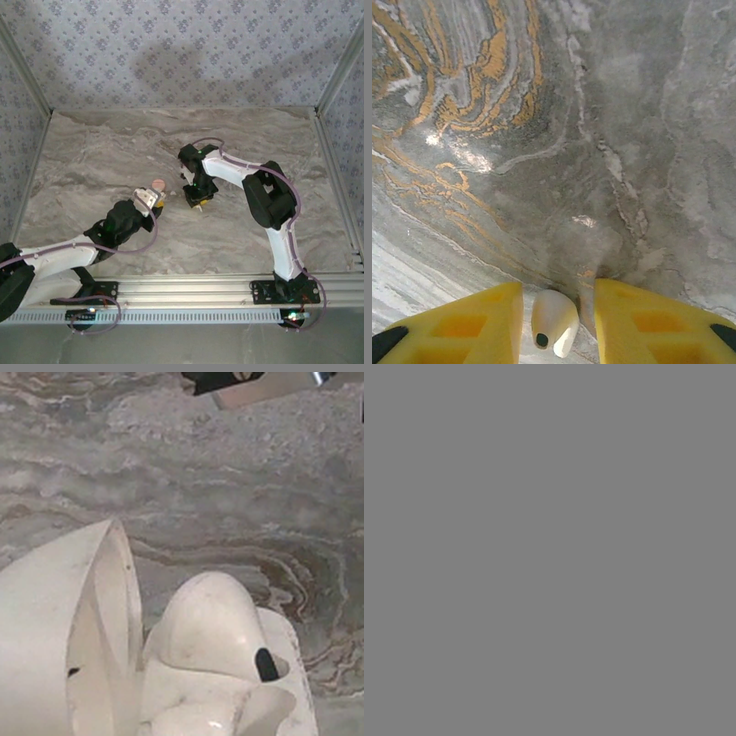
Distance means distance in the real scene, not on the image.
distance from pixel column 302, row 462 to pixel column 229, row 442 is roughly three centimetres
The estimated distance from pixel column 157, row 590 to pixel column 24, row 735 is eighteen centimetres.
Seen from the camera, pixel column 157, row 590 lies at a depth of twenty-five centimetres.
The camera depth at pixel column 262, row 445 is twenty-nine centimetres.
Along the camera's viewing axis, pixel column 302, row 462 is twenty-eight centimetres out.
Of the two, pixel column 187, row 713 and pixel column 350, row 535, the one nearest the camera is pixel column 187, row 713.
